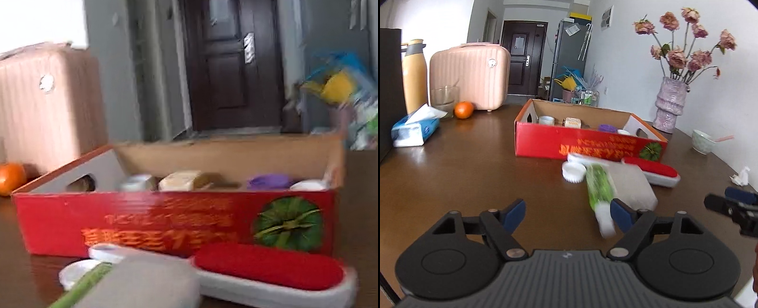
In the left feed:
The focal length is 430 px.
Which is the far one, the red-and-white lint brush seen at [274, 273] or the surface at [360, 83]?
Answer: The surface at [360, 83]
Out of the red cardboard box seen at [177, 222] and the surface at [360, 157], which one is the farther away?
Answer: The surface at [360, 157]
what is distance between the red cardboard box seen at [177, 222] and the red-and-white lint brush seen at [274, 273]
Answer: 111 mm
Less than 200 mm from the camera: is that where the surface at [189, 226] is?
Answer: No
